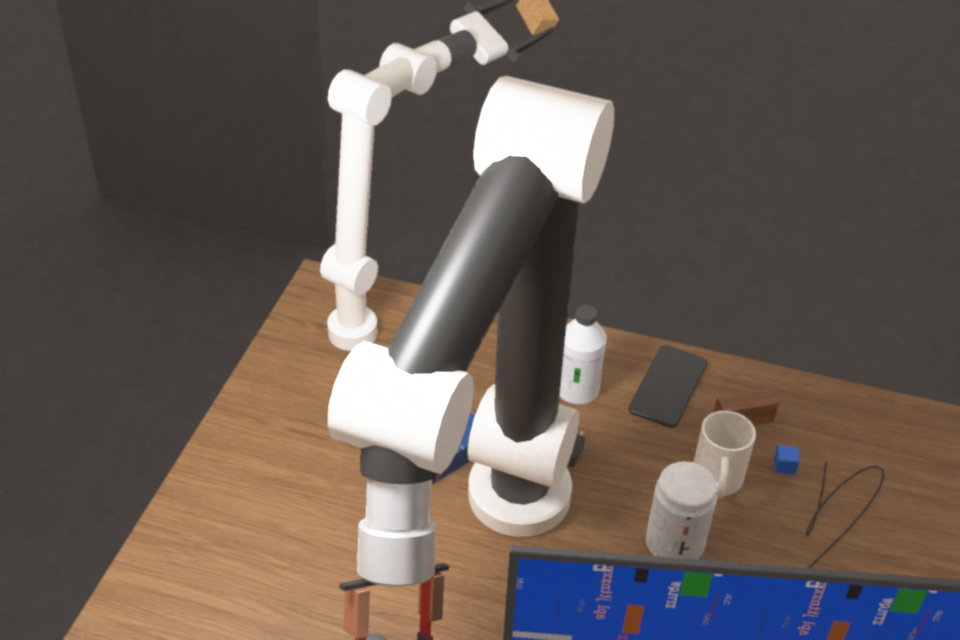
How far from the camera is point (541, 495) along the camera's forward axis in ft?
5.468

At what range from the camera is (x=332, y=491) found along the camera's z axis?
171.5 centimetres

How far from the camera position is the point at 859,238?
330.7 centimetres

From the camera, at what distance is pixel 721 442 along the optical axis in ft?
5.764

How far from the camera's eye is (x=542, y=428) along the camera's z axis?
5.132 ft

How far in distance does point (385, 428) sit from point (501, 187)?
27.0 cm

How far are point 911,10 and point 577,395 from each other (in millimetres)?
2964

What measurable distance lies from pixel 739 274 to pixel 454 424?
205.2 centimetres

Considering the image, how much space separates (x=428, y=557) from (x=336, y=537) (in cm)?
40.8

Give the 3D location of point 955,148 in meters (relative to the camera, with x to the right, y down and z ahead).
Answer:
(1.393, -0.503, 3.626)

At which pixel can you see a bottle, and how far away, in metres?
(583, 357), 1.781 metres

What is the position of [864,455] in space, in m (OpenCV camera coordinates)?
(0.556, 0.196, 1.790)

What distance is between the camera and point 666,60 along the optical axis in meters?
3.937

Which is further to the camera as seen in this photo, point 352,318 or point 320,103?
point 320,103

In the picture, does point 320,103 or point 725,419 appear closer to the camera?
point 725,419

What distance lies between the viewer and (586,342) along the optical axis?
177.1 centimetres

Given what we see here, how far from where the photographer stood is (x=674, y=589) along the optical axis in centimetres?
111.9

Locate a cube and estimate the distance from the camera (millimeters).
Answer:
(786,459), 1743 millimeters
